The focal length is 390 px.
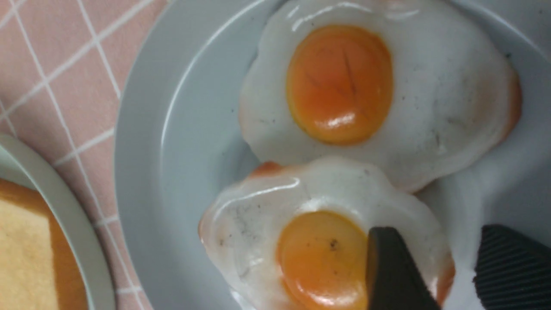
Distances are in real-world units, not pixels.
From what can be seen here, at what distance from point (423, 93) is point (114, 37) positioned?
0.14 meters

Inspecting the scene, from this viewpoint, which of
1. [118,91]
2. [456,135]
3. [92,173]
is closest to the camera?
[456,135]

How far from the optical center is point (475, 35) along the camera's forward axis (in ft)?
0.35

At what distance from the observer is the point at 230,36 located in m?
0.14

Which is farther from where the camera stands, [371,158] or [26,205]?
[26,205]

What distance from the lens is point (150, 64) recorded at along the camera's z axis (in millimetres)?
157

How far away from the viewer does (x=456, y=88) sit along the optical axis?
0.11 meters

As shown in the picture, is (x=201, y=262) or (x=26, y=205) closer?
(x=201, y=262)

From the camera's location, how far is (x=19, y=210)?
0.708ft

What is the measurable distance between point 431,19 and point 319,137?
1.86 inches

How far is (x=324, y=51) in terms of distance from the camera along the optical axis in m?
0.12

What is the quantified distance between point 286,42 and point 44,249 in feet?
0.58

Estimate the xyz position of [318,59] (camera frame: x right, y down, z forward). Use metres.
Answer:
(0.011, -0.032, 0.122)

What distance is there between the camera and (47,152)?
0.728 ft

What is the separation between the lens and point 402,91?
0.12m

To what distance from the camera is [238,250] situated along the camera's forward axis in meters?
0.13

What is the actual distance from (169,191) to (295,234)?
0.08 meters

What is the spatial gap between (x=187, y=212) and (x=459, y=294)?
0.11m

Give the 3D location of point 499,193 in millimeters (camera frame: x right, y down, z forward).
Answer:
(64, 9, 118)

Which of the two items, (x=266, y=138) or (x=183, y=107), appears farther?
(x=183, y=107)

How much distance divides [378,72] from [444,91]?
19 mm

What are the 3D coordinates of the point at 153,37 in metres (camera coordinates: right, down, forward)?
(-0.050, -0.048, 0.151)

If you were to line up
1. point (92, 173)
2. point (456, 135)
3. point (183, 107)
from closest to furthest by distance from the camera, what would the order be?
point (456, 135) < point (183, 107) < point (92, 173)
